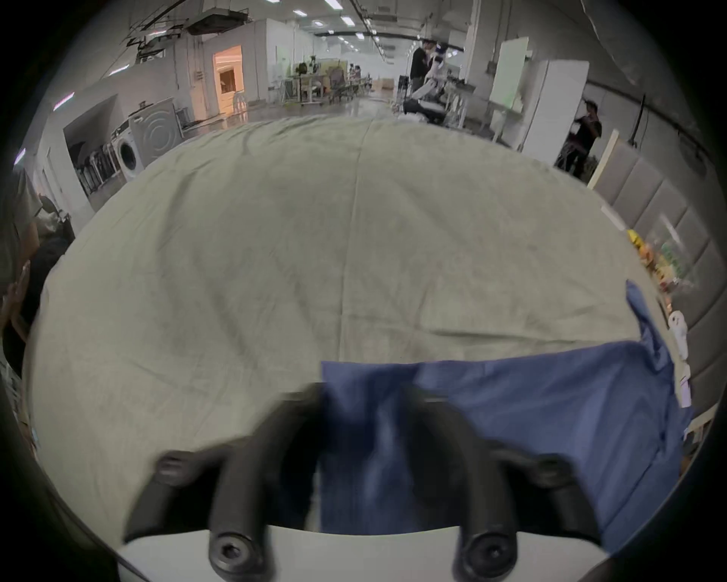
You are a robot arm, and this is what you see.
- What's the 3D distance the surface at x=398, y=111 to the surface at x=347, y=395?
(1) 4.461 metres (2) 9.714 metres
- (1) 4.461 metres
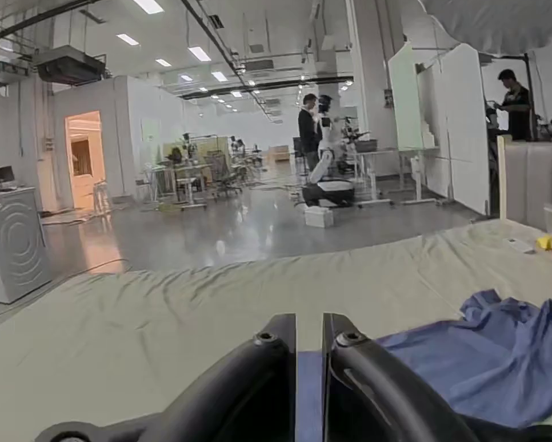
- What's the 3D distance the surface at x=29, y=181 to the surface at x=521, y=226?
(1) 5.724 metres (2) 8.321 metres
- (2) 8.321 metres
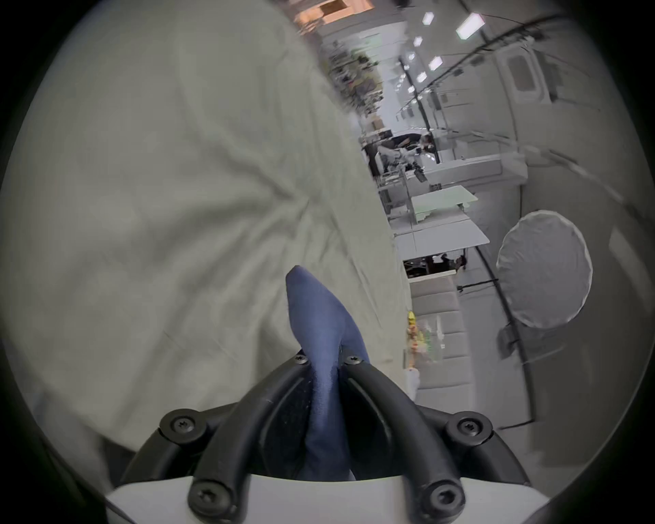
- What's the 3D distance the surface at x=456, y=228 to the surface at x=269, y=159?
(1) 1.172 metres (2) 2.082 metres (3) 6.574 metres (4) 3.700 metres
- (4) 3.700 metres
